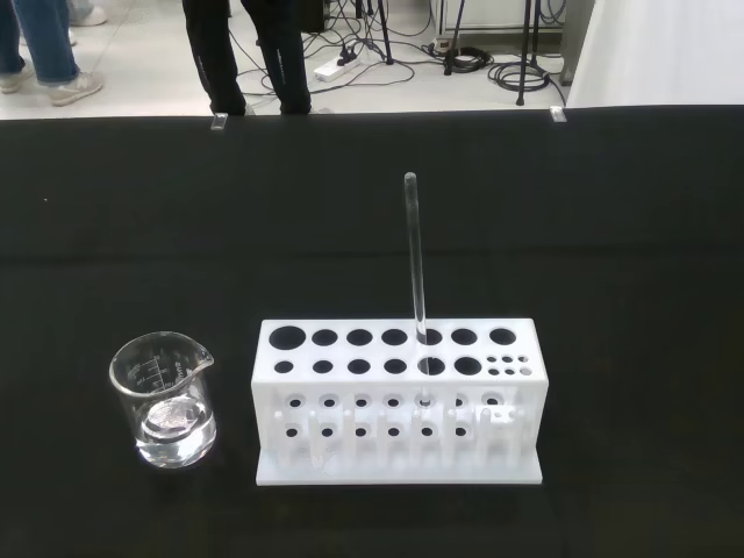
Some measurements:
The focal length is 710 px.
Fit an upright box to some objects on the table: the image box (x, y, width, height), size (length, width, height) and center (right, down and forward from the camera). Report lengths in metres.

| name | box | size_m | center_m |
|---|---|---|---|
| white test tube rack | [252, 319, 296, 166] | [0.224, 0.097, 0.086] | [0.021, 0.100, 0.581] |
| glass beaker | [109, 332, 107, 136] | [0.069, 0.067, 0.097] | [-0.163, 0.101, 0.576] |

